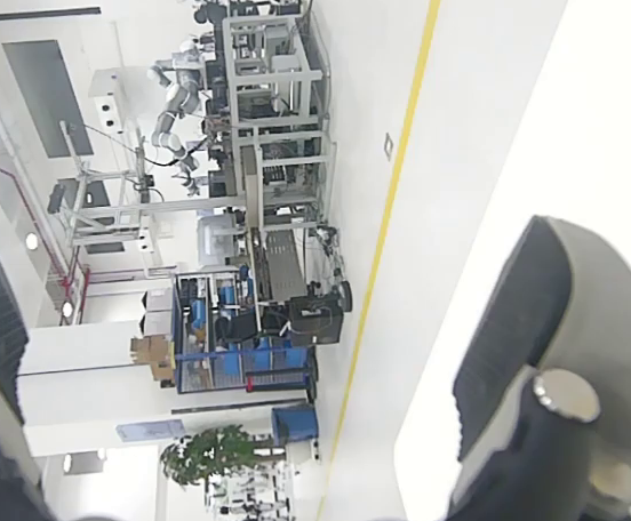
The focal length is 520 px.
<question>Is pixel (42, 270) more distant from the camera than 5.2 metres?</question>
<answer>yes</answer>
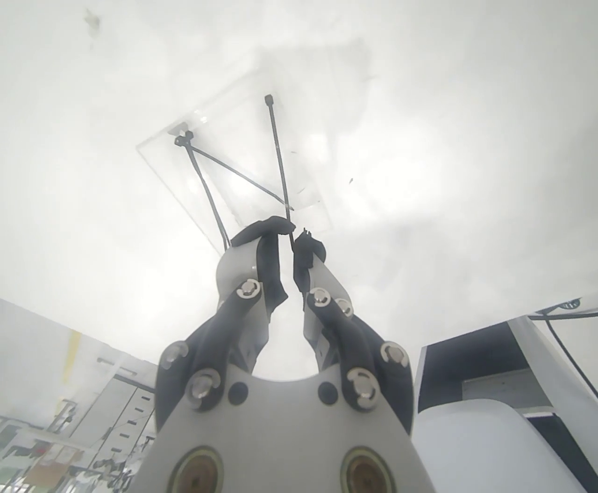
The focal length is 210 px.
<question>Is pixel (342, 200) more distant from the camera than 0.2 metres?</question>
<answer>no</answer>
